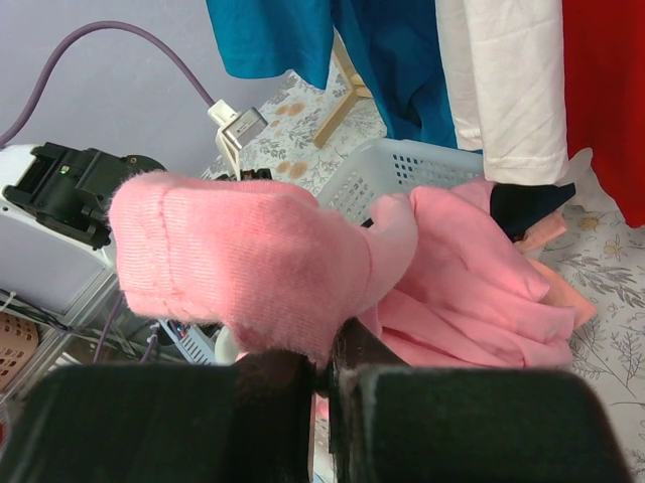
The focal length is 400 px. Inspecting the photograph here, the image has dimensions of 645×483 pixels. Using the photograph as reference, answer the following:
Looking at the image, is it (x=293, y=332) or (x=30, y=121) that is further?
(x=30, y=121)

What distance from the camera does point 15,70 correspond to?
25.33 inches

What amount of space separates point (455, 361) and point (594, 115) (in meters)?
0.214

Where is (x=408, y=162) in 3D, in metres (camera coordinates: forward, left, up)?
(0.495, -0.103, 0.105)

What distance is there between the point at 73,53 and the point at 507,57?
2.462ft

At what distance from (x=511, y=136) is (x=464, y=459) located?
0.262 metres

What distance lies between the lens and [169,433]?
31mm

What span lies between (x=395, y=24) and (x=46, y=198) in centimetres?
45.3

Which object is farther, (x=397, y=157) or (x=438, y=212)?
(x=397, y=157)

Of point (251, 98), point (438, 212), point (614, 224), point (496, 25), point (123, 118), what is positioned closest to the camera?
point (496, 25)

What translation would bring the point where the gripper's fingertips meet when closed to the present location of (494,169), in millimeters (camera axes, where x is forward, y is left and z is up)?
(125, -118, 72)

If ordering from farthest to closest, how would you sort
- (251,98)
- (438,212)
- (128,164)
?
(251,98) > (438,212) > (128,164)

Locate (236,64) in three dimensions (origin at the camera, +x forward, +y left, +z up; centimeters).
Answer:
(35.6, 8.2, 16.5)

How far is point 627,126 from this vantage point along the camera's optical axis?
10.17 inches

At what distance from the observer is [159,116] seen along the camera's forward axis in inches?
31.93

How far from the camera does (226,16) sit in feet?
1.081

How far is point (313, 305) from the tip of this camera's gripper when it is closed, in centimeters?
5.2

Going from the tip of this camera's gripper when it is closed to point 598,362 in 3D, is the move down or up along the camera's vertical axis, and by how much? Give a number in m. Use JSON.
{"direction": "down", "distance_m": 0.094}

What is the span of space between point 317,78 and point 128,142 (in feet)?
1.852

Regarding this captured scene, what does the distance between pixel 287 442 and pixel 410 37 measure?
0.583 metres

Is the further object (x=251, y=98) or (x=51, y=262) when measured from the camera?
(x=251, y=98)

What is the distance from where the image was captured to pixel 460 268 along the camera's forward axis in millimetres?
316

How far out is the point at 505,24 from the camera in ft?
0.673

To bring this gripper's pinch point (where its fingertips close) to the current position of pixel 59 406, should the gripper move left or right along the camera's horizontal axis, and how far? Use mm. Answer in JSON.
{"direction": "left", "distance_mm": 21}

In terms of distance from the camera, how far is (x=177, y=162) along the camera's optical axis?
2.870ft

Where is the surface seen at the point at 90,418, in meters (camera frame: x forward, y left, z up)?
(0.032, 0.019, -0.014)

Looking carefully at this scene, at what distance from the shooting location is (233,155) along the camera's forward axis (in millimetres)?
385
